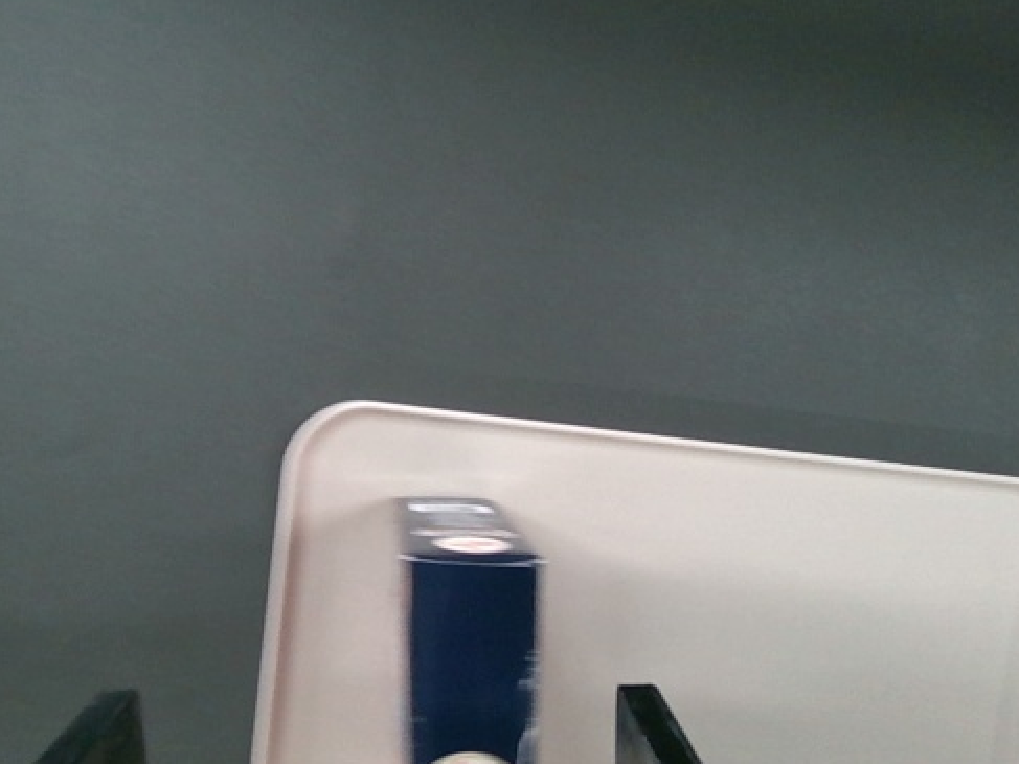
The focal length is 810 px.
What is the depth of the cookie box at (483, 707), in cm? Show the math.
Actual size ≈ 3.1 cm
Edge pixels: (408, 710), (534, 706)
Size in pixels = √((534 - 408)² + (710 - 706)²) = 126 px
Depth = focal length × actual size / size in pixels = 810 × 3.1 / 126 = 19.9 cm
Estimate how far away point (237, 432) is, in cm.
35.4
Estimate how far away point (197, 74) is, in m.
0.344
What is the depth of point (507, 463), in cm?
36.1
